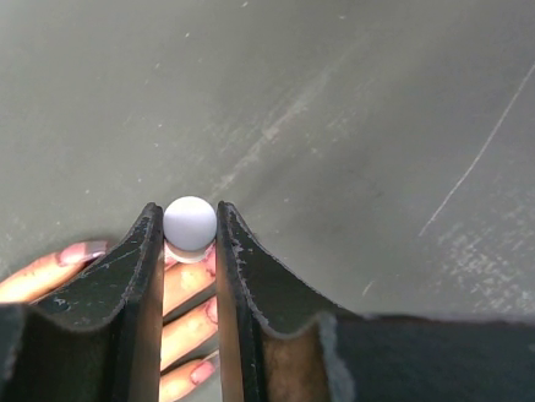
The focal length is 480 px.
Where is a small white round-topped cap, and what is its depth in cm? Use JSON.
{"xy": [190, 217], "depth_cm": 13.4}
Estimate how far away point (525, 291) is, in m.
0.17
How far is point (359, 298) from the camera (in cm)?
18.8
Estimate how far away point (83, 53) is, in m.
0.22
